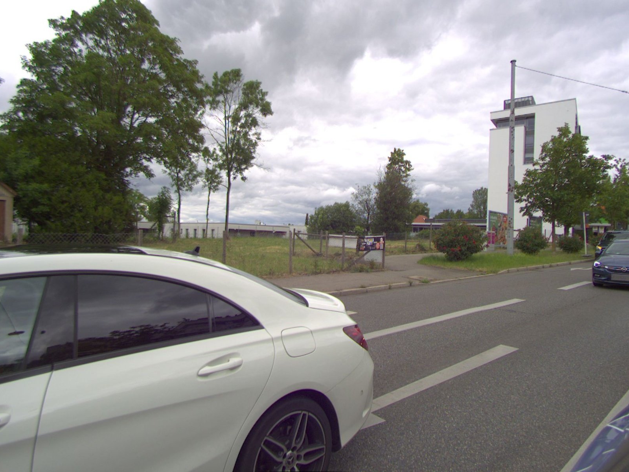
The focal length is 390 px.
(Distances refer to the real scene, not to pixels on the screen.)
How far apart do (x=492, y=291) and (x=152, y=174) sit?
67.0 feet

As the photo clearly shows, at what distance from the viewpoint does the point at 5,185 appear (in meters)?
19.1

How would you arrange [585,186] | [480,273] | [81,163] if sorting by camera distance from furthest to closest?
[585,186]
[81,163]
[480,273]

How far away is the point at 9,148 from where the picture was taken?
19598 mm

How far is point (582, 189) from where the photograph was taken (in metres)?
25.6

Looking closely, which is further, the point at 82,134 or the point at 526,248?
the point at 526,248

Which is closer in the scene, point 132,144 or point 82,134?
point 82,134

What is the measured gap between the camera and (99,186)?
917 inches

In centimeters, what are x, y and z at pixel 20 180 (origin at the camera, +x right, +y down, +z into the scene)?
(-1473, -269, 1924)

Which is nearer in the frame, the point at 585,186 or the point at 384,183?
the point at 585,186

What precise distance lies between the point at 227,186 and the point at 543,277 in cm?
2507

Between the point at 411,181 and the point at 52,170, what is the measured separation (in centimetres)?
5457

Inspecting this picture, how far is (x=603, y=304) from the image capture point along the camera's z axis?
858cm

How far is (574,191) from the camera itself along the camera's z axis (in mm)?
27027

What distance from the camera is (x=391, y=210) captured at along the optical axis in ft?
194

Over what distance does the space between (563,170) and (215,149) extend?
30.9 metres

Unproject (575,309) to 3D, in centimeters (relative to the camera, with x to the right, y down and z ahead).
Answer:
(523, 141, 796)

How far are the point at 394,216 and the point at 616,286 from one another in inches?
1900

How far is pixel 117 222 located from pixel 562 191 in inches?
1105

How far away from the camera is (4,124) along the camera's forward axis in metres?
20.7

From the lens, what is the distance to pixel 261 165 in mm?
34035

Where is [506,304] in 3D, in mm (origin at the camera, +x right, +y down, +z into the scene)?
(4112, 1410, 8470)

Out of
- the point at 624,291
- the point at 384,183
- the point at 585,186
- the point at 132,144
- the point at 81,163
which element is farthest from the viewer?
the point at 384,183
